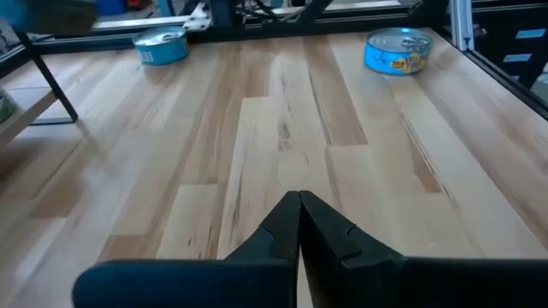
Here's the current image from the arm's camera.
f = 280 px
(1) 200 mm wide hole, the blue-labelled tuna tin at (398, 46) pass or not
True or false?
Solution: true
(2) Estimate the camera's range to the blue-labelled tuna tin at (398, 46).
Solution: Roughly 360 mm.
